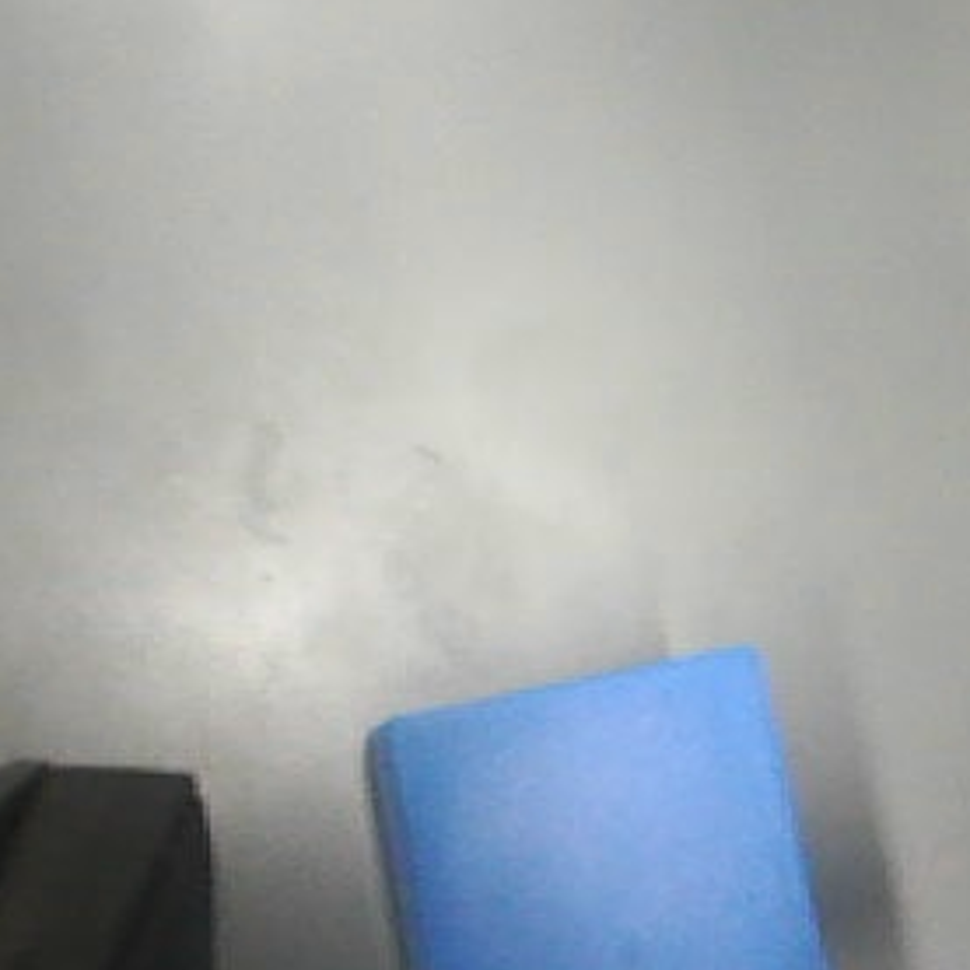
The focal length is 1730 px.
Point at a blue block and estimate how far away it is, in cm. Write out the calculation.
Pixel: (593, 835)
Opposite edges: (402, 926), (799, 843)
Size in the image = sqrt((799 - 402)**2 + (926 - 843)**2) = 406 px
True size ~ 3.6 cm
Depth = focal length * true size / size in the image = 1730 * 3.6 / 406 = 15.3 cm
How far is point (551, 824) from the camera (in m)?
0.155
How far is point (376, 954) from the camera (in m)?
0.187
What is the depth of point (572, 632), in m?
0.194
